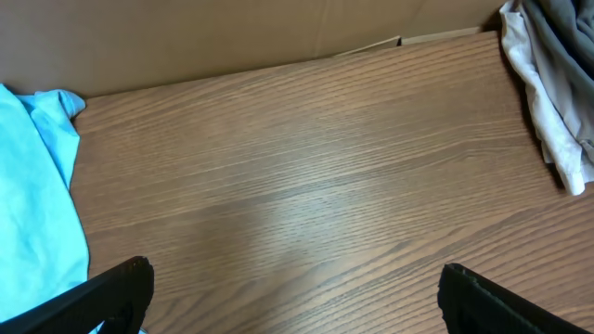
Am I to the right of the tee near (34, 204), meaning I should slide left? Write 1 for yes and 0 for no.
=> 1
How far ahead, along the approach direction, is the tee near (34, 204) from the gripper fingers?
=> 196mm.
